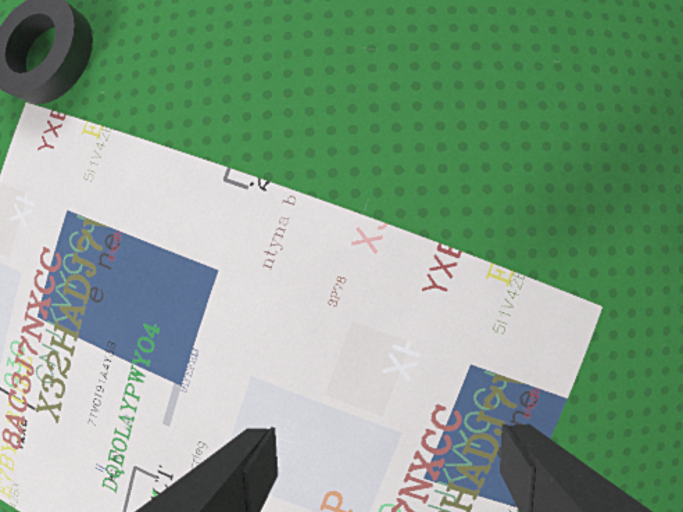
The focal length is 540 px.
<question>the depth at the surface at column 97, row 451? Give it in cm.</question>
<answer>23.6 cm, roughly.</answer>
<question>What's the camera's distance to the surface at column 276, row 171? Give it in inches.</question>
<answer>Maybe 9.1 in.</answer>
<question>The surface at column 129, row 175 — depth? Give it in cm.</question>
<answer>Somewhere near 23.7 cm.</answer>
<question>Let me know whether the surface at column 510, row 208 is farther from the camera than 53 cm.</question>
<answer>no</answer>
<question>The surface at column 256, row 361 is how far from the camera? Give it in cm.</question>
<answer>About 23.0 cm from the camera.</answer>
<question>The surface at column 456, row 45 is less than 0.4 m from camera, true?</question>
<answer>yes</answer>
